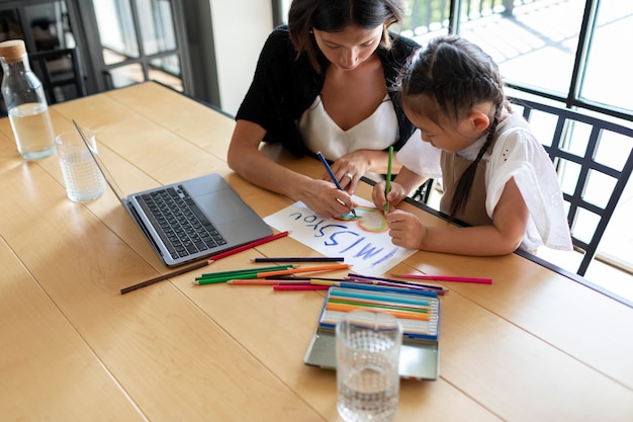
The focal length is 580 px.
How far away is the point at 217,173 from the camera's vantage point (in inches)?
60.8

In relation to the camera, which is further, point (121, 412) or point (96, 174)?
point (96, 174)

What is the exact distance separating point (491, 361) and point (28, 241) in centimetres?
101

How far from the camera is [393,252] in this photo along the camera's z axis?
1184 mm

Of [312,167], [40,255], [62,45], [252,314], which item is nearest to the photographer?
[252,314]

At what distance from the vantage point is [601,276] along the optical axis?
2.38 m

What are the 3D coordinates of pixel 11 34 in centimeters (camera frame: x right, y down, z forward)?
(-128, -74, 244)

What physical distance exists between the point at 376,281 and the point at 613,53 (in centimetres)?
147

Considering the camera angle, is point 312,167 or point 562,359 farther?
point 312,167

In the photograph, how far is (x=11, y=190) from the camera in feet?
4.99

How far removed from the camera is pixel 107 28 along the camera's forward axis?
276 centimetres

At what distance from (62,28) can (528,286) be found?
2327 mm

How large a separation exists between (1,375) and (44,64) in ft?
5.23

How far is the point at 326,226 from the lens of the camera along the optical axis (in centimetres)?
130

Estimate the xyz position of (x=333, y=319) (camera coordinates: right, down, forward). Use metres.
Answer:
(0.03, 0.18, 0.99)

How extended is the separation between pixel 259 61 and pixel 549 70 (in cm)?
134

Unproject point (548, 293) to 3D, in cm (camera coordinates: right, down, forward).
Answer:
(42, 15, 106)

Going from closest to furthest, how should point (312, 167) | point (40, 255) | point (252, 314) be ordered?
point (252, 314) → point (40, 255) → point (312, 167)

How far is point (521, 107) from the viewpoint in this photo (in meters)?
1.46

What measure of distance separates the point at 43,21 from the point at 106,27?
0.31m

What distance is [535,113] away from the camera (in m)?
1.50

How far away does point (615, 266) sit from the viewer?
242 centimetres

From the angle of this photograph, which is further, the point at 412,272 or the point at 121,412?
the point at 412,272
